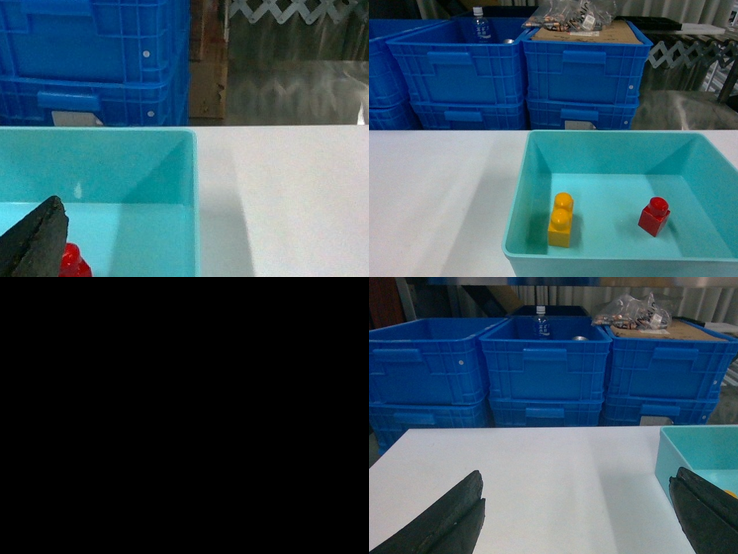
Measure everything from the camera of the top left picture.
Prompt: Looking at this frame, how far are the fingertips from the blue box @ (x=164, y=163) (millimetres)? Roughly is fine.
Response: 340 millimetres.

